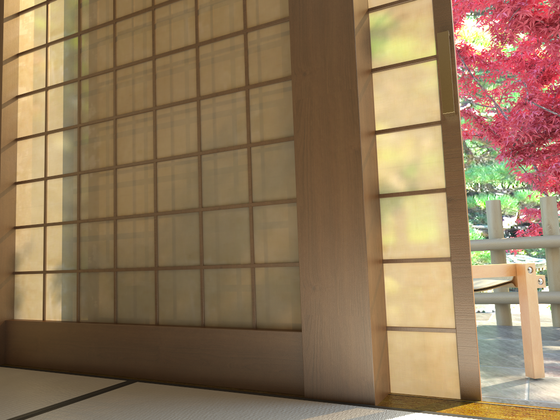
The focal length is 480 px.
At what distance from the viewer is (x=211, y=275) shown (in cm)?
207

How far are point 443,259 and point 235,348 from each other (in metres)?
0.87

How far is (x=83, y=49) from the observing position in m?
2.55

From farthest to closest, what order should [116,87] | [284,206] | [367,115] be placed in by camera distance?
[116,87], [284,206], [367,115]

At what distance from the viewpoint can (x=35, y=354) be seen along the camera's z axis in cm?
248

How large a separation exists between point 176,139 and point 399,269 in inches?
44.9

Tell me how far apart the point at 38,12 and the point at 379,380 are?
264 centimetres

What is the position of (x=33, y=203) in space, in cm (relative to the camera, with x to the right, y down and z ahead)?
(-135, -3, 265)

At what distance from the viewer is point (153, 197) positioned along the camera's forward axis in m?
2.25

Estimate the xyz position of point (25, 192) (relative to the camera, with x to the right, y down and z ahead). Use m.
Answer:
(-1.41, -0.10, 2.68)

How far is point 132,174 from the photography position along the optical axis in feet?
7.63

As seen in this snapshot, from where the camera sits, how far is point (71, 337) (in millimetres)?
2364

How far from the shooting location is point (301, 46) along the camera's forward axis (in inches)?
72.6

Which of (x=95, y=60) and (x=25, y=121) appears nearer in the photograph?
(x=95, y=60)

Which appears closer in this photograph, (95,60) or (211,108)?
(211,108)

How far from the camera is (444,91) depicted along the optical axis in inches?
68.1

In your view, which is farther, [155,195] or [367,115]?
[155,195]

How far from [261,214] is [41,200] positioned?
53.9 inches

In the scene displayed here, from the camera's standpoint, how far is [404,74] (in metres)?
1.86

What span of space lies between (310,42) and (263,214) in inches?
27.2

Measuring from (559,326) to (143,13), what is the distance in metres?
3.67

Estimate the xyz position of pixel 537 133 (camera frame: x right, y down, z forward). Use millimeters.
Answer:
(2272, -674, 4283)

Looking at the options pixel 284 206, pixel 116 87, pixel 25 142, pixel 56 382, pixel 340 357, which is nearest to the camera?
pixel 340 357
